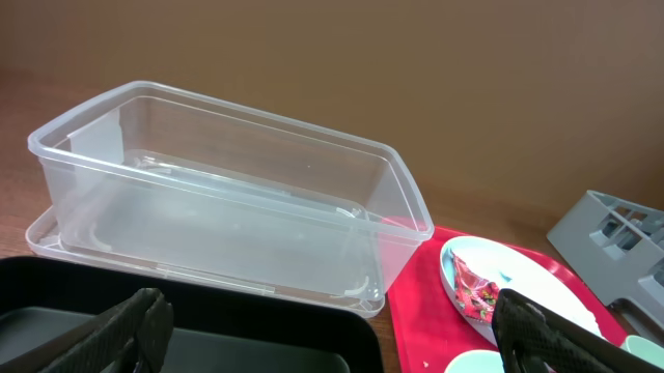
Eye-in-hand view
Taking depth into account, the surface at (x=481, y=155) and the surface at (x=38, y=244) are 0.651 m apart.
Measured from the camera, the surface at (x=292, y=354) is 0.262 m away.
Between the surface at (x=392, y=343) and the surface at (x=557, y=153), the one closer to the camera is the surface at (x=392, y=343).
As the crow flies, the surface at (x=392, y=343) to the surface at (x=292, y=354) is 0.095 m.
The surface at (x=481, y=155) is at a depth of 0.644 m.
